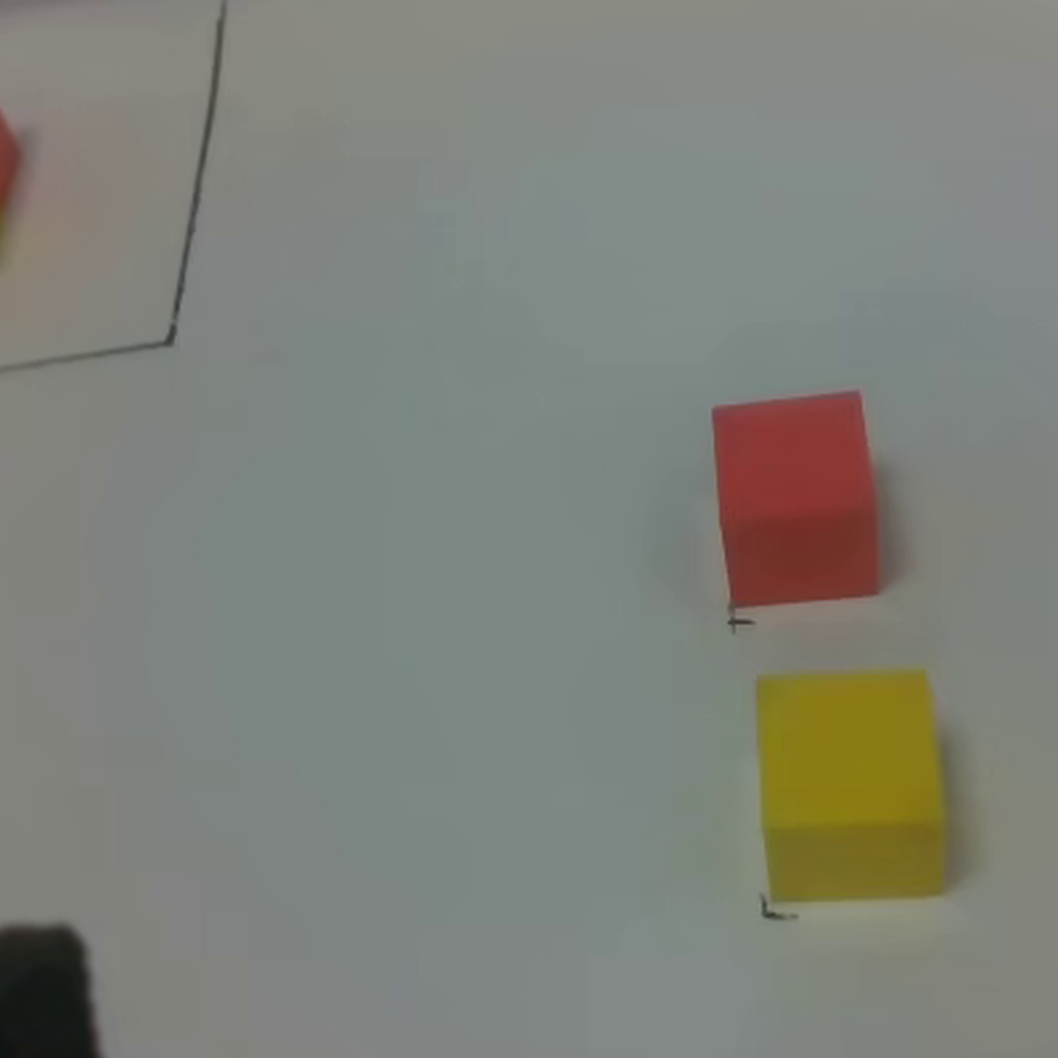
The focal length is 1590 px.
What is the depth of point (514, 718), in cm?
42.4
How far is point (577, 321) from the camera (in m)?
0.519
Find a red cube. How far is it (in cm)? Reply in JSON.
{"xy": [797, 495], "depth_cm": 40.7}
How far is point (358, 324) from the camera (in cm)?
53.8
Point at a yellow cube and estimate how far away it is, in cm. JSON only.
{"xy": [850, 781], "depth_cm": 35.6}
